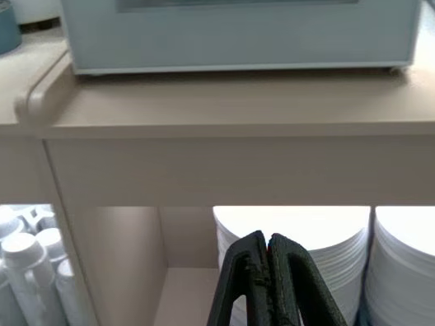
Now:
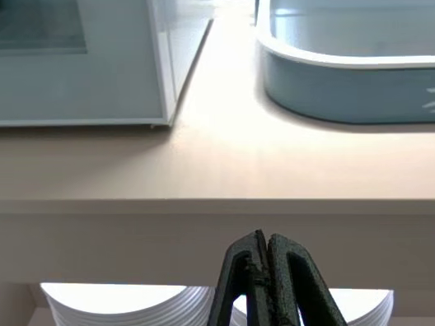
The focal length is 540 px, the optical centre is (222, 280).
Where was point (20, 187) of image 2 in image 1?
[303, 114]
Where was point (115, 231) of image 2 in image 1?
[383, 152]
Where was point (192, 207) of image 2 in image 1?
out of view
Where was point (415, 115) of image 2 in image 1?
out of view
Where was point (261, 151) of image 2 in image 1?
out of view
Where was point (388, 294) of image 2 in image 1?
out of view
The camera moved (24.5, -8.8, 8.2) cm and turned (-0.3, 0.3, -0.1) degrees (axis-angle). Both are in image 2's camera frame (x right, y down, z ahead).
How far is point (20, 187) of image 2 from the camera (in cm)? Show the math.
Same point in image 1: (303, 114)
Lens distortion: small
Without the rotation = (303, 114) rotated by (0.3, -0.3, 0.1) degrees = (301, 111)
Parallax in x = 301 - 20 = 281 px
Pixels from centre = 301 - 222 = 79 px
Depth = (focal length * move right - pixels from centre * move ahead) / parallax = (540 * 24.5 - 79 * 8.2) / 281 = (13230 - 647.8) / 281 = 12582.2 / 281 = 44.8 cm
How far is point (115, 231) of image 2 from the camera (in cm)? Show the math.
Same point in image 1: (383, 152)
Lens distortion: small
Without the rotation = (383, 152) rotated by (0.3, -0.3, 0.1) degrees = (380, 149)
Parallax in x = 380 - 115 = 265 px
Pixels from centre = 380 - 222 = 158 px
Depth = (focal length * move right - pixels from centre * move ahead) / parallax = (540 * 24.5 - 158 * 8.2) / 265 = (13230 - 1295.6) / 265 = 11934.4 / 265 = 45.0 cm
